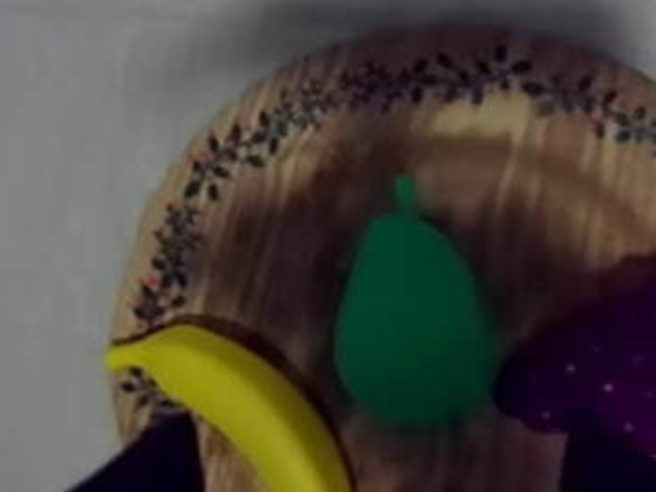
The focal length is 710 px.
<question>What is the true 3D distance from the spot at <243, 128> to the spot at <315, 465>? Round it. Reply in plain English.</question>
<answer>Estimated: 14 centimetres.</answer>
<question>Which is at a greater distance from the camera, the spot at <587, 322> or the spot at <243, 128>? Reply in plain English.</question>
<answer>The spot at <243, 128> is the more distant one.</answer>
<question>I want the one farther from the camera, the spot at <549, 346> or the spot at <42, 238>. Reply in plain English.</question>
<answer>Looks like the spot at <42, 238>.</answer>
